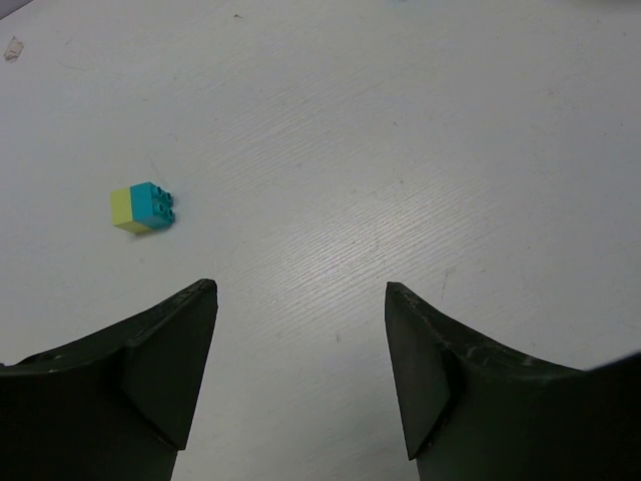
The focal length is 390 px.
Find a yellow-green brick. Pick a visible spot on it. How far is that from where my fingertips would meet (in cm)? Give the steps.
Where the fingertips would meet: pixel (298, 288), depth ≈ 14.9 cm
Yellow-green brick: pixel (121, 197), depth ≈ 34.0 cm
Ahead = object depth - fingertip depth = 34.0 - 14.9 = 19.1 cm
Right of the fingertips ≈ -16.1 cm
Down from the fingertips ≈ -5.7 cm
Distance = √(ahead² + right² + down²) = √(19.1² + (-16.1)² + (-5.7)²) = 25.6 cm
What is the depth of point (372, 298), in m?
0.315
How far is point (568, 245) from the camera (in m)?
0.296
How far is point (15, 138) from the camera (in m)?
0.417
